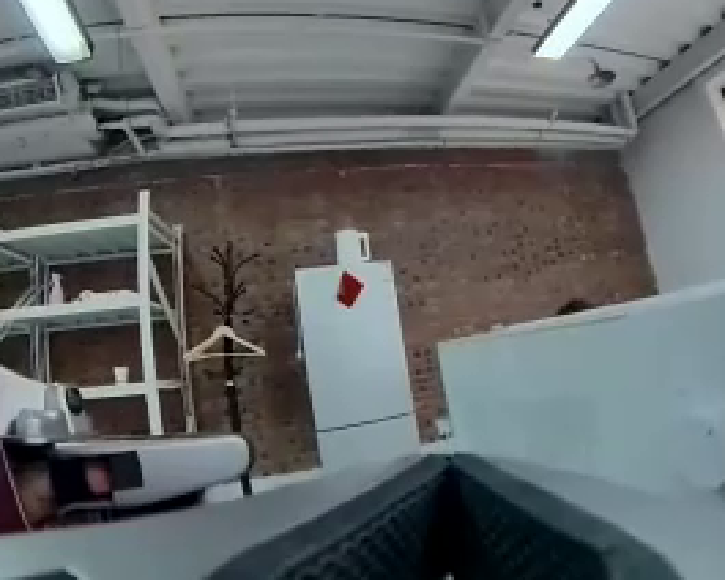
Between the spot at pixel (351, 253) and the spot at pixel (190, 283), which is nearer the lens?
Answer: the spot at pixel (351, 253)
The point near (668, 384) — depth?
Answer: about 17 cm
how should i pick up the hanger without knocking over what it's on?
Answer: lift it gently up and off its hook rather than pulling it sideways, so the stand doesn't tip.
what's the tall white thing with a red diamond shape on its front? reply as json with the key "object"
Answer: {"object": "fridge"}
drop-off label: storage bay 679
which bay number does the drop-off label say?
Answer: bay 679
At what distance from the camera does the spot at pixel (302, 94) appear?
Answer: about 273 cm
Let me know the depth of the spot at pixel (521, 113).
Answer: about 316 cm
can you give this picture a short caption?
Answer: workshop room with a brick wall
